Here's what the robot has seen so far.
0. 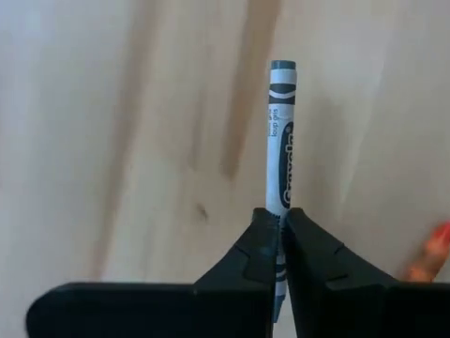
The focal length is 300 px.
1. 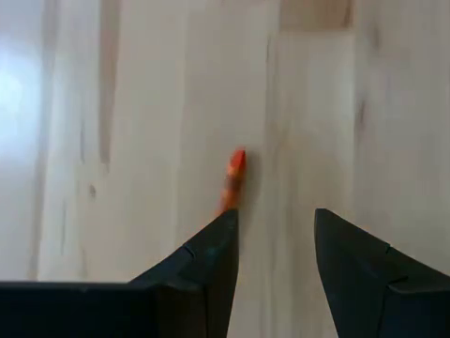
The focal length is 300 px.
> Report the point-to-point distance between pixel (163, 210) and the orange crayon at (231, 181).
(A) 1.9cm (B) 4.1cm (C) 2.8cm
(B)
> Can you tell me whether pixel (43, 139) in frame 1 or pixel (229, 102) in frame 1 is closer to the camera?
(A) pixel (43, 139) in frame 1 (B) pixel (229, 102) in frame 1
(B)
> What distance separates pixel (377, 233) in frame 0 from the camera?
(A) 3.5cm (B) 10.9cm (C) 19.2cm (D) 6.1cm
(B)
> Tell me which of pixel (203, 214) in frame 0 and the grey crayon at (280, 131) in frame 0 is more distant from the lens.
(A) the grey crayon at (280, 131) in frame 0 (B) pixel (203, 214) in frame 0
(B)
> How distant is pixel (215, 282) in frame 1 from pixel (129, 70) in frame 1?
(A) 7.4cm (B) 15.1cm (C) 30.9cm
(B)
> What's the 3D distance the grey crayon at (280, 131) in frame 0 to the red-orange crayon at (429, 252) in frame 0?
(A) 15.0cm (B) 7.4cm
(B)
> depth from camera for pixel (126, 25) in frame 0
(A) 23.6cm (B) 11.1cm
(B)
